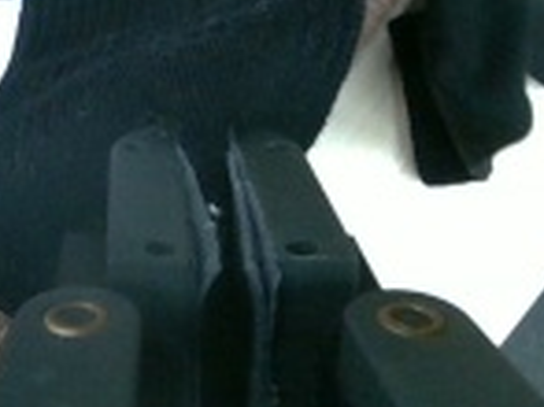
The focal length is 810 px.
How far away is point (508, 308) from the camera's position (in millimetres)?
375

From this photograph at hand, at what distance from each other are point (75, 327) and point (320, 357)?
0.089 feet

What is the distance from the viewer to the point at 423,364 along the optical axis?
69 mm

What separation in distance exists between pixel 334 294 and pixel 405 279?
284mm

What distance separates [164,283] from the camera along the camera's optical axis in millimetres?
80

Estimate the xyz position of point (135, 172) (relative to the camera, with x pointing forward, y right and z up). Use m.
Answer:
(0.103, -0.018, 0.004)

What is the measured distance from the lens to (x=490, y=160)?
354 mm

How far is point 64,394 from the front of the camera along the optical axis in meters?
0.062

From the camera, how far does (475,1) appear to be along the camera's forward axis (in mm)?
315

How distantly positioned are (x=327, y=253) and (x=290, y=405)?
0.017 metres

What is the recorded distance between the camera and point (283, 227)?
0.088 metres

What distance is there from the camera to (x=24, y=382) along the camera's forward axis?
62mm

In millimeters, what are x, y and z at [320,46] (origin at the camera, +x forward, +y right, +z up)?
(142, 8, 27)

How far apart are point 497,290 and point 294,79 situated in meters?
0.254

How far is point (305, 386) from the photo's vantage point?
8.7cm

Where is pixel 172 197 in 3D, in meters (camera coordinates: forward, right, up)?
(0.094, -0.012, 0.001)
